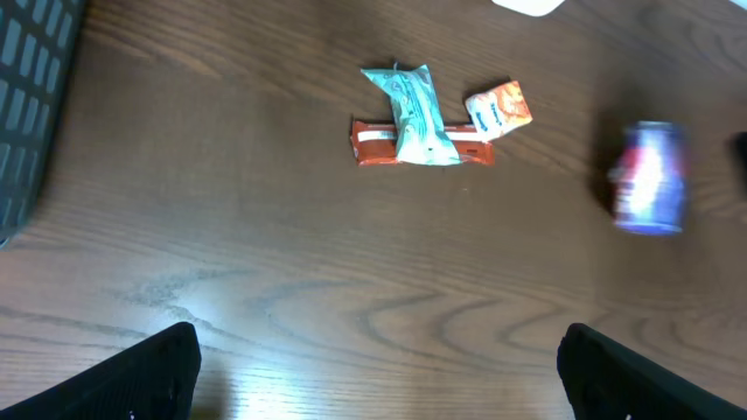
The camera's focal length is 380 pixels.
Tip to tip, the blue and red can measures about 0.14 metres.
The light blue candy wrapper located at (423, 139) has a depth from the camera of 0.37 metres.
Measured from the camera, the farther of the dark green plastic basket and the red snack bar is the red snack bar.
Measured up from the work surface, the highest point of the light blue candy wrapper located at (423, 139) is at 0.06 metres.
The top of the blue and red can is 0.08 metres above the work surface.
